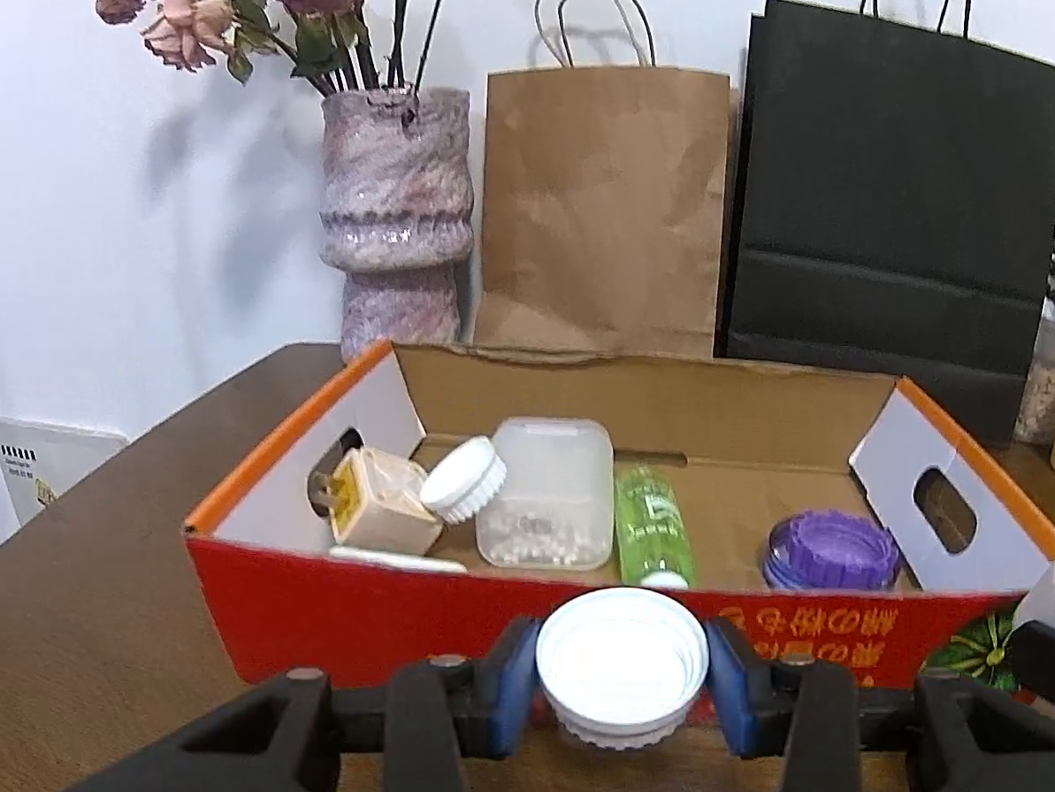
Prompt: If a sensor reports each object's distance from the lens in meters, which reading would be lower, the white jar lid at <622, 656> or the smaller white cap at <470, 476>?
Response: The white jar lid

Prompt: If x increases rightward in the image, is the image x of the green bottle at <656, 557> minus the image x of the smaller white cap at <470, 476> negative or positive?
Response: Positive

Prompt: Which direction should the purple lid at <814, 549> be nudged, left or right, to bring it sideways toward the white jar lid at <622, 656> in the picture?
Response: Left

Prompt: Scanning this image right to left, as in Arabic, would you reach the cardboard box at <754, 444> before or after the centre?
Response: Before

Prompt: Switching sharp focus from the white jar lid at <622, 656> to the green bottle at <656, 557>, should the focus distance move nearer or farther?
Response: Farther

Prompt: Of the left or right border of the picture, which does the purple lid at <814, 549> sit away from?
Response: Left

